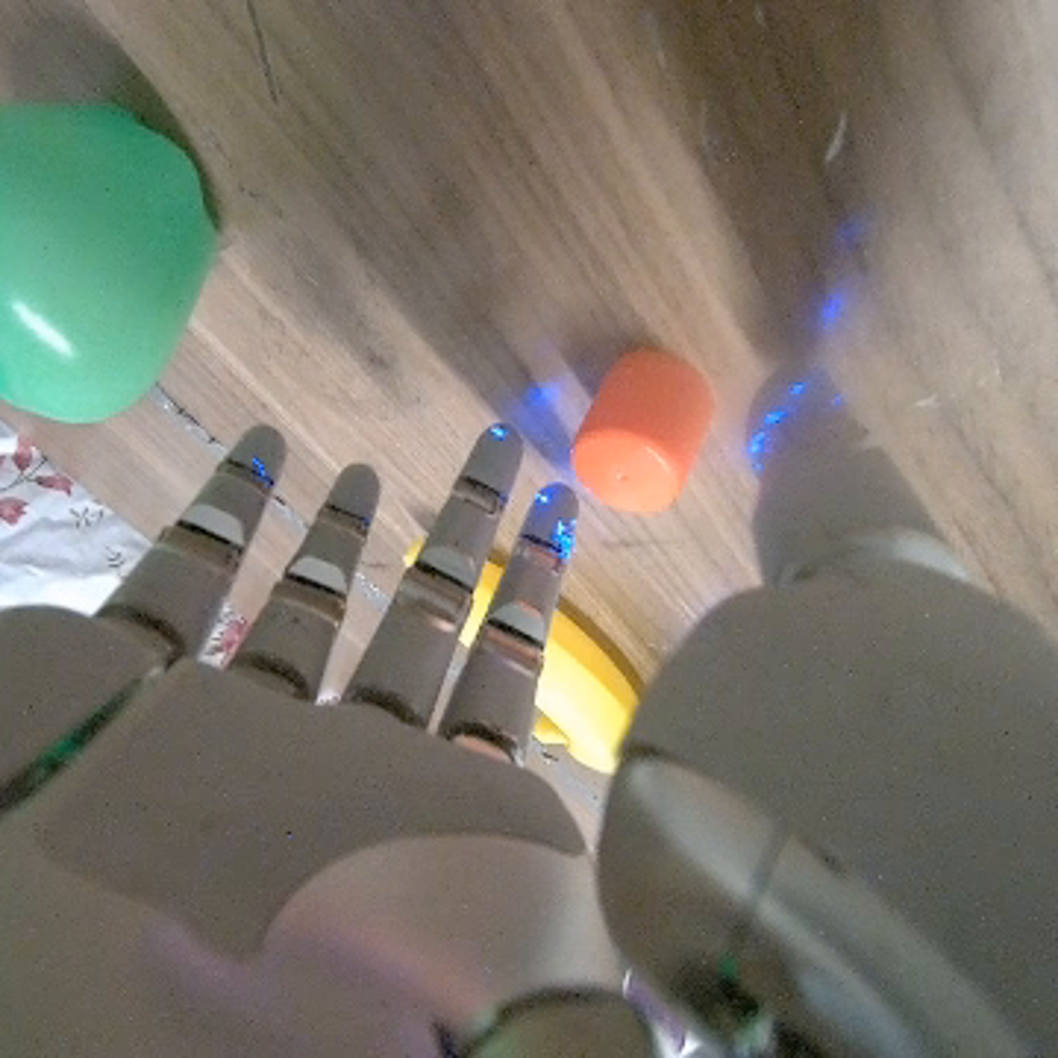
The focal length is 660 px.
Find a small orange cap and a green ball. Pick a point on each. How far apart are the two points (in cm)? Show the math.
Small orange cap: pixel (639, 433), depth ~ 14.2 cm
Green ball: pixel (48, 251), depth ~ 14.8 cm
Difference across the image ~ 13.6 cm
Depth difference = 14.8 - 14.2 = 0.6 cm
Straight-line distance = sqrt(difference across the image**2 + depth difference**2) = sqrt(13.6**2 + 0.6**2) = 13.6 cm
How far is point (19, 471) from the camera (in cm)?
49.8
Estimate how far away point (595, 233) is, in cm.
13.8
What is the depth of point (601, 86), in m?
0.116
